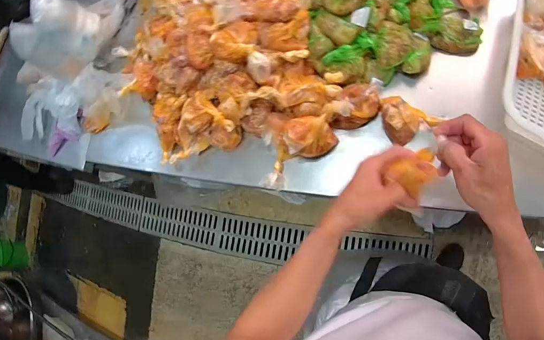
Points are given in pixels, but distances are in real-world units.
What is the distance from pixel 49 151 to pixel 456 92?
1.169m

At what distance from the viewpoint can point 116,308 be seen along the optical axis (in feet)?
5.487

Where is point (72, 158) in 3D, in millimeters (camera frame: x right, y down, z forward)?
(-597, -30, 851)

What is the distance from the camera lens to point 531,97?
0.492 meters

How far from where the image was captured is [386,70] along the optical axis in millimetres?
566

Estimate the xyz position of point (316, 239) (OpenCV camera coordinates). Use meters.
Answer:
(0.055, 0.086, 0.401)

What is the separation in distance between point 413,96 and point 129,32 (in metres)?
0.820

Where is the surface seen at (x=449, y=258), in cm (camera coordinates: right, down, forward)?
(72.3, 37.0, 117.3)

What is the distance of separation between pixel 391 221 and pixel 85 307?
72.86 inches

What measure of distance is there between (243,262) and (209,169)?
37.03 inches

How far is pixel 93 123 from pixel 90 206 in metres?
1.313

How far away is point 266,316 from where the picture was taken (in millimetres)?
394

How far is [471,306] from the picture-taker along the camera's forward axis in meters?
0.447

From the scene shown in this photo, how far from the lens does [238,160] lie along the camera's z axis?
26.02 inches

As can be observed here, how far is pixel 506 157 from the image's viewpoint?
0.290 m

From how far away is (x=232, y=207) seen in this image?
5.268 ft

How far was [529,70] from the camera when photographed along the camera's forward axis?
0.471m

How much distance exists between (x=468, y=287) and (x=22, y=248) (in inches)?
102.29
